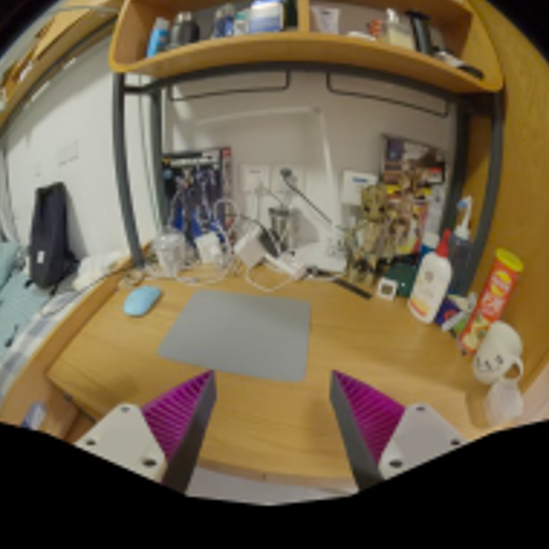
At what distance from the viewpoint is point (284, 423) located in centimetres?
30.8

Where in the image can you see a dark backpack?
[50,238]

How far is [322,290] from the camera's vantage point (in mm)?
587

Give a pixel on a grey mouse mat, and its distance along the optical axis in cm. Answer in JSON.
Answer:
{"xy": [244, 330], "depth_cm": 46.7}

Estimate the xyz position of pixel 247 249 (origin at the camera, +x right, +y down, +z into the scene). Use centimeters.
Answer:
(-6.9, -6.2, 63.2)

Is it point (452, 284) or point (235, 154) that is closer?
point (452, 284)

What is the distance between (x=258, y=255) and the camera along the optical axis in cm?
65.9

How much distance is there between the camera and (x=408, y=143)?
498 mm

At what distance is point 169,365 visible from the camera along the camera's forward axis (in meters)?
0.388

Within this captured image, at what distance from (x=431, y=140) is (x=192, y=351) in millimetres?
787

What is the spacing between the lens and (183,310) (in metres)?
0.511

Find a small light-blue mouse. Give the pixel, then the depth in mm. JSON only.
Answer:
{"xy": [143, 299], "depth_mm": 507}

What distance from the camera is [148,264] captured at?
0.663 metres

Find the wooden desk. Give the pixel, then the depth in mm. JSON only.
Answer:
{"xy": [119, 359], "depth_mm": 384}

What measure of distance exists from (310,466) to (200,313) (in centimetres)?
36.4

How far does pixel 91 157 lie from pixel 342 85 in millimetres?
933

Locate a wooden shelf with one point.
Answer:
(293, 47)

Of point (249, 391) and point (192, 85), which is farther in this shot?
point (192, 85)

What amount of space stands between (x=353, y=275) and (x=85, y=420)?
0.784m

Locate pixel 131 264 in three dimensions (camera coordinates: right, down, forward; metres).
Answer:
(-0.406, -0.030, 0.638)

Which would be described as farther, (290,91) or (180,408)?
(290,91)

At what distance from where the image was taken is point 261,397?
34.7 cm
